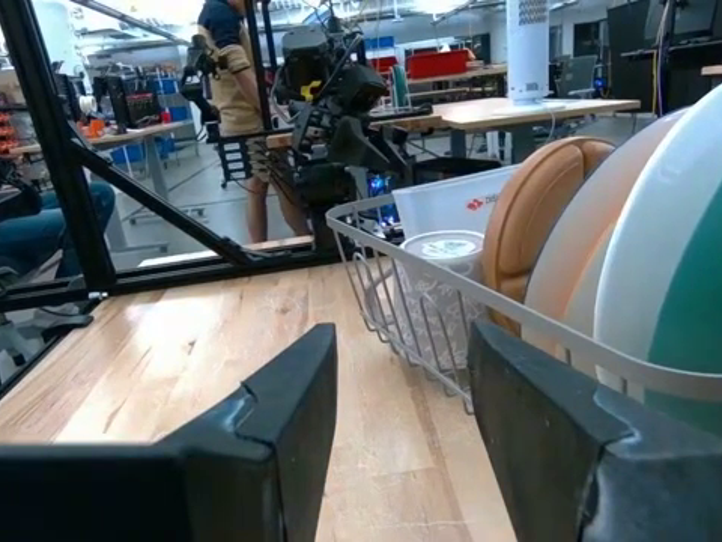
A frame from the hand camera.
Q: Depth of the surface at (279, 139) from the viewer in feet? A rough figure will do.
A: 7 feet
Q: In three-dimensional space, how far apart are the surface at (91, 122) and the surface at (62, 360) in feet? A rough figure will do.
A: 11 feet
Q: I want to know how far the surface at (62, 360) is from the camera. (Unit: feet) A rough figure will do.
A: 2 feet
Q: Which one is deeper in the image, the surface at (624, 222) or the surface at (91, 122)?
A: the surface at (91, 122)
Q: How far does the surface at (593, 219) sit from the surface at (606, 36) in feet? A rough figure will do.
A: 13 feet
